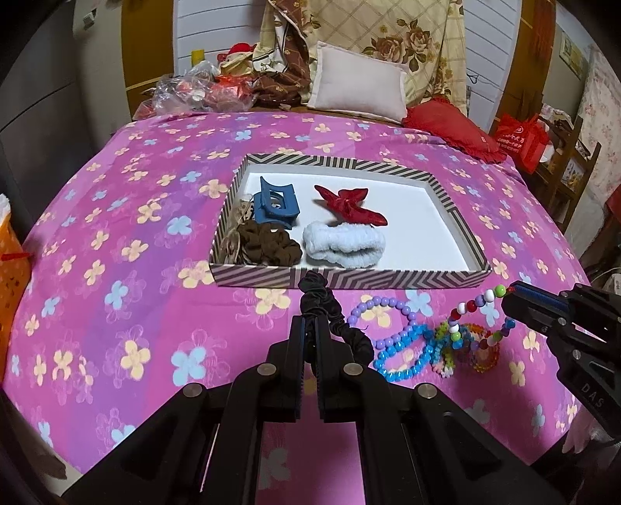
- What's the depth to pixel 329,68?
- 745 millimeters
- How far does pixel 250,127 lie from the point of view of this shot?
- 530 millimeters
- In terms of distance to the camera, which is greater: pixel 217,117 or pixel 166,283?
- pixel 217,117
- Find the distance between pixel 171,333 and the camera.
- 199 millimeters
